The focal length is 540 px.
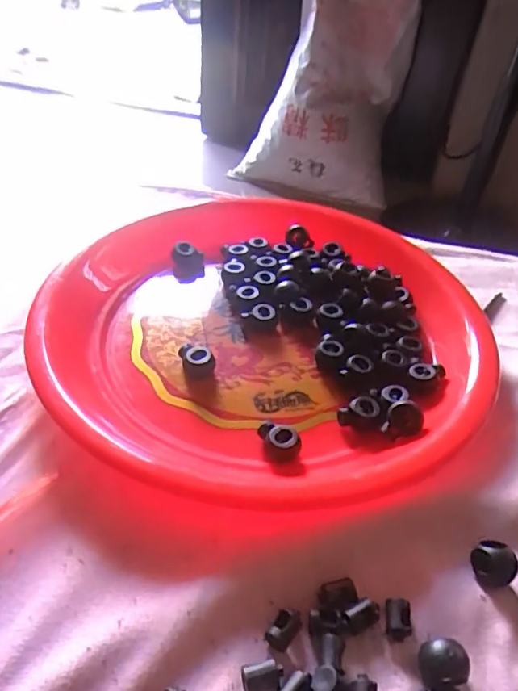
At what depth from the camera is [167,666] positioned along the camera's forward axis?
0.643ft

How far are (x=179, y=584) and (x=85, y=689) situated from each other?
0.154 ft

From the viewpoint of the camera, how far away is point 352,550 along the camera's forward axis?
226 mm

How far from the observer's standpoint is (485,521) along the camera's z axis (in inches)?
9.54

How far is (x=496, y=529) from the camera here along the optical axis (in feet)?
0.793

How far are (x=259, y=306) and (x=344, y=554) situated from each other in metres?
0.158

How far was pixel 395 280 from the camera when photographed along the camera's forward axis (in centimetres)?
35.8

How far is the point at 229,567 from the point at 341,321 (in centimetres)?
16.4

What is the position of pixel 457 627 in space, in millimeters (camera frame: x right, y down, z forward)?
(79, 112, 214)

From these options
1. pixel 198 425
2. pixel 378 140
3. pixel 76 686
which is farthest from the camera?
pixel 378 140

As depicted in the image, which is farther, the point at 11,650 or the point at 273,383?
the point at 273,383

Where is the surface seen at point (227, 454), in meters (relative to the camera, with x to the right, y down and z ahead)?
(-0.016, 0.054, 0.270)

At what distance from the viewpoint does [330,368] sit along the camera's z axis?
0.308 meters

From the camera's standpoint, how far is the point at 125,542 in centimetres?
22.4

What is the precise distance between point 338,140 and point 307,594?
51.58 inches

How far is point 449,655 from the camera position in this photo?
19.8 cm

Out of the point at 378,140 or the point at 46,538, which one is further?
the point at 378,140

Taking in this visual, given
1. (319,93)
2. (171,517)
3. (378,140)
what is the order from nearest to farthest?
(171,517) → (319,93) → (378,140)

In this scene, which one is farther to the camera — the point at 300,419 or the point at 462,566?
the point at 300,419

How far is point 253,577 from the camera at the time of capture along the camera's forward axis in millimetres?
218

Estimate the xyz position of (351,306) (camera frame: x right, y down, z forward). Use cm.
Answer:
(5.8, -2.4, 33.7)

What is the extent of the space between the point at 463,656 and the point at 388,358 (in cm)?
15.4

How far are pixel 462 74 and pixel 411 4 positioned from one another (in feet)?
1.050
